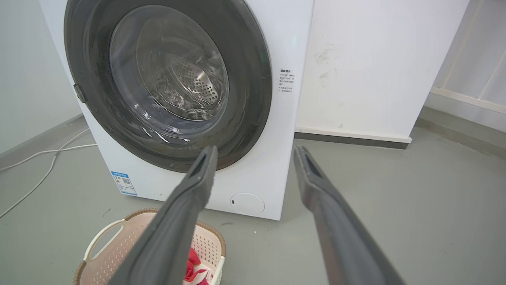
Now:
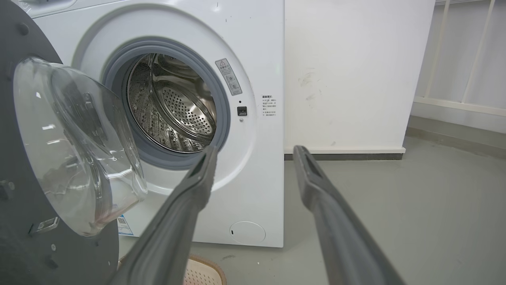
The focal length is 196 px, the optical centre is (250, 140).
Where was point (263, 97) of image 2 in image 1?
[281, 71]
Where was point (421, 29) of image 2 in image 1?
[454, 14]
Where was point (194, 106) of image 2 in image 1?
[203, 73]
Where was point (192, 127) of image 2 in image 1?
[198, 95]
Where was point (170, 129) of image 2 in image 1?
[177, 94]
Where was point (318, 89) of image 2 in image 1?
[334, 67]
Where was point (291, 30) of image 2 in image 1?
out of view
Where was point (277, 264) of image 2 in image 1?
[273, 235]
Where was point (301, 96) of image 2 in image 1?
[315, 73]
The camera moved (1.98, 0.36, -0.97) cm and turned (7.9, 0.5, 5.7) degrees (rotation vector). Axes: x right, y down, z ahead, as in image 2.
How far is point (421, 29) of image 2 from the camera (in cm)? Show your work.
Same point in image 1: (454, 14)
Lens distortion: too large to triangulate
Estimated depth ~ 81.8 cm
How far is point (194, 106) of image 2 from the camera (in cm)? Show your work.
Same point in image 1: (203, 73)
Lens distortion: small
Without the rotation = (203, 73) rotated by (-7.9, -0.5, -5.7) degrees = (198, 107)
Parallax in x = 198 - 194 = 4 px, too small to triangulate
Estimated depth ~ 85.9 cm
